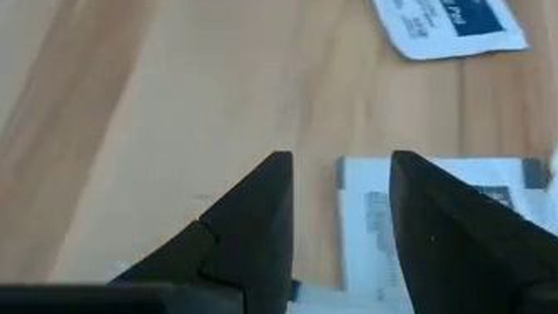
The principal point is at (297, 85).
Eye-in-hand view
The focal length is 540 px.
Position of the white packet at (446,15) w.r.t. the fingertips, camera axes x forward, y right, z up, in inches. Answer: (3.1, 1.7, 1.7)
